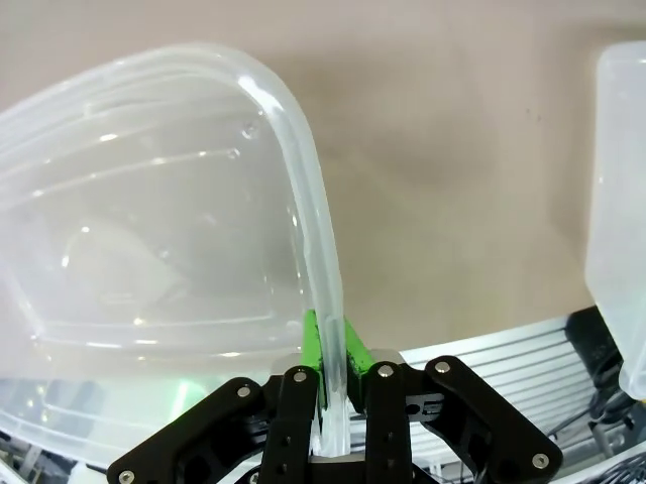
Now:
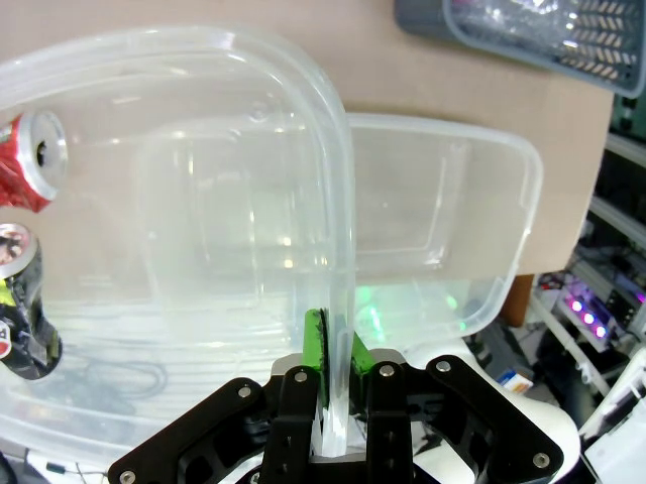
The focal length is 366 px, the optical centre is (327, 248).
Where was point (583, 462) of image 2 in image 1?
out of view
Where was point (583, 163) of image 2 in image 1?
out of view
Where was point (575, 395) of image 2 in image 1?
out of view
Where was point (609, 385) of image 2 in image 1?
out of view
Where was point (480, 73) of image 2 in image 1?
out of view
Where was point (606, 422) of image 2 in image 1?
out of view
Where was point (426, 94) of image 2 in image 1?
out of view
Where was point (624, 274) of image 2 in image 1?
out of view
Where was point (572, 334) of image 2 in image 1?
out of view
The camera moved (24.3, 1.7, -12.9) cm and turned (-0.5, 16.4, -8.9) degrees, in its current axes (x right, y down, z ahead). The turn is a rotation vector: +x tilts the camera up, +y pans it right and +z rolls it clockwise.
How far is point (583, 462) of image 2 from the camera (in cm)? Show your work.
Match in image 1: out of view, so can't triangulate
Depth ~ 102.5 cm
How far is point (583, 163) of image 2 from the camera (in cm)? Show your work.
Match in image 1: out of view, so can't triangulate
Depth ~ 40.1 cm
